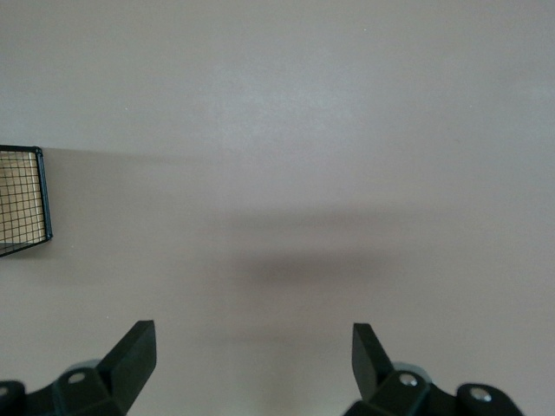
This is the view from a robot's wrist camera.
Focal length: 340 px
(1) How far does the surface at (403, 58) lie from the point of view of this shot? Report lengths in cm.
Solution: approx. 50.8 cm
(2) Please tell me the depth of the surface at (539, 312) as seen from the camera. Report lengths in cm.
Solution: approx. 56.1 cm
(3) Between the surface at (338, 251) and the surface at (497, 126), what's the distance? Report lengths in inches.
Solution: approx. 12.4 in
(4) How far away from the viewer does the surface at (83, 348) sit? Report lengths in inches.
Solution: approx. 23.8 in
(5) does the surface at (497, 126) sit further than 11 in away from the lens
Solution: yep
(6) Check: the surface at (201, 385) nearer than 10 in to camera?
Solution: nope
